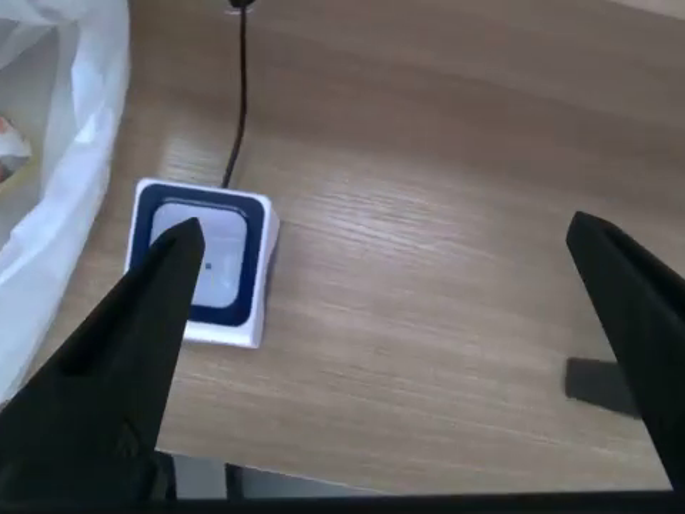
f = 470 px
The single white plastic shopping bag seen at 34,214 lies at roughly 0.305 meters from the camera.
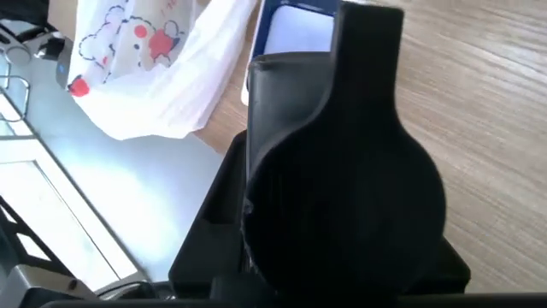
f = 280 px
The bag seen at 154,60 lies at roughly 0.374 meters from the camera.
